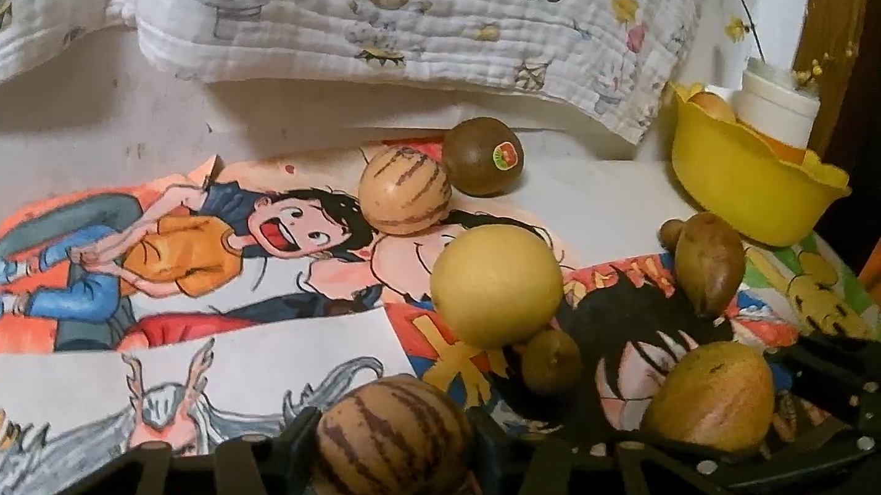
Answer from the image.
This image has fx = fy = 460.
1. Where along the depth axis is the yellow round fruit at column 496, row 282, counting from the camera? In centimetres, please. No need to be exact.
roughly 18 cm
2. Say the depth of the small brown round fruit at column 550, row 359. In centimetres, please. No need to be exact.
roughly 18 cm
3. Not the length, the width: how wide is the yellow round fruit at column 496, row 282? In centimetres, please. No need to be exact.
roughly 6 cm
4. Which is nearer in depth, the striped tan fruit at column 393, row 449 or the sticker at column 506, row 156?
the striped tan fruit
